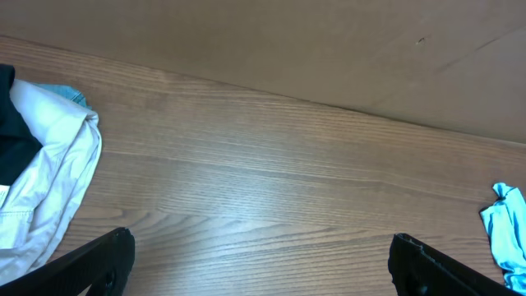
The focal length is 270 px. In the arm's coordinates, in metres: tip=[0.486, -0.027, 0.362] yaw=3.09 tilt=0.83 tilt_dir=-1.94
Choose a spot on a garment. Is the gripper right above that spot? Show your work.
Garment: at (20, 146)
Spot straight below the gripper: (187, 236)
Gap right in the picture ~ -0.205 m
Gap up in the picture ~ 0.099 m
Picture right, in the arm's axes = (cos(yaw), sin(yaw)) = (cos(3.09), sin(3.09)) = (-0.999, 0.052)
Picture up, in the arm's axes = (-sin(yaw), cos(yaw)) = (-0.052, -0.999)
Move = gap right * picture right + gap up * picture up = -0.205 * (-0.999, 0.052) + 0.099 * (-0.052, -0.999) = (0.200, -0.110) m
Goal = tip + move = (0.486, -0.027) + (0.200, -0.110) = (0.686, -0.137) m
Length of the move = sqrt(0.200**2 + (-0.110)**2) = 0.228 m
Lined up (within 0.02 m)? 0.228 >= 0.02, so no
